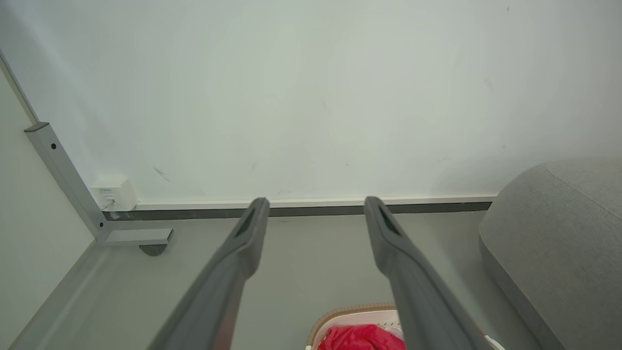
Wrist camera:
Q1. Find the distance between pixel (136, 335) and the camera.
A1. It's roughly 50.0 cm from the lens.

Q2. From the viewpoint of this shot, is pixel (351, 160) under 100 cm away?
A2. Yes

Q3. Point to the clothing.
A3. (362, 338)

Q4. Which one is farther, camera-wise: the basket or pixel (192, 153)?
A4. Pixel (192, 153), I'd say.

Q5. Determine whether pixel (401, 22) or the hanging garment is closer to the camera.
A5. I can't see the hanging garment here.

